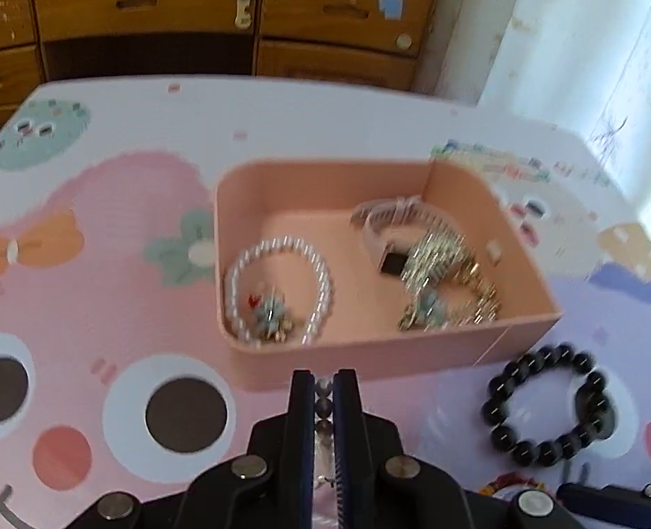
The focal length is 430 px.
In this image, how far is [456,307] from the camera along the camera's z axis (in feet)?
0.843

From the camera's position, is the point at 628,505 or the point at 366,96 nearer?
the point at 628,505

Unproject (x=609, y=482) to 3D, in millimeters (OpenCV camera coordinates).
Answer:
(175, 131, 194)

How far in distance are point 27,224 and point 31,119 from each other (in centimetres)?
16.0

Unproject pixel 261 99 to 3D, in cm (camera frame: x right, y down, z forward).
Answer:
(-6.1, -16.0, 38.9)

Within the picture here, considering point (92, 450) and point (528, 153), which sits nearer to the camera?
point (92, 450)

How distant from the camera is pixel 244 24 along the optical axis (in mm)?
742

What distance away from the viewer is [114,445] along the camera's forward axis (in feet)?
0.580

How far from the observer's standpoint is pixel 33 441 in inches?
6.56

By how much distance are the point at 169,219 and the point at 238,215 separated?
53 millimetres

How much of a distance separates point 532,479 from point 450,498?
172 mm

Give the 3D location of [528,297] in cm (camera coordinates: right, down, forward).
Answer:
(12.0, 1.9, 23.2)

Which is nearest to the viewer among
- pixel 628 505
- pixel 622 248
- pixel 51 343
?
pixel 628 505

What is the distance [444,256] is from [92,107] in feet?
1.140

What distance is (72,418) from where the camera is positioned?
0.180 meters

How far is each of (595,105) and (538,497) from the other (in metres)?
0.551

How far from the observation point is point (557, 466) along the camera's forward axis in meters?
0.199

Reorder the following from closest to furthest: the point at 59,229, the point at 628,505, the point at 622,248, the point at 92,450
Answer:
the point at 628,505
the point at 92,450
the point at 59,229
the point at 622,248

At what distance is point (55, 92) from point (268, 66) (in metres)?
0.534

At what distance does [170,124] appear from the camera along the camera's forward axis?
13.58 inches

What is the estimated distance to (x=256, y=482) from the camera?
0.239 feet

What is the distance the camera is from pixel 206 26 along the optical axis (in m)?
0.737

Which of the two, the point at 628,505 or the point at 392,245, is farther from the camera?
the point at 392,245
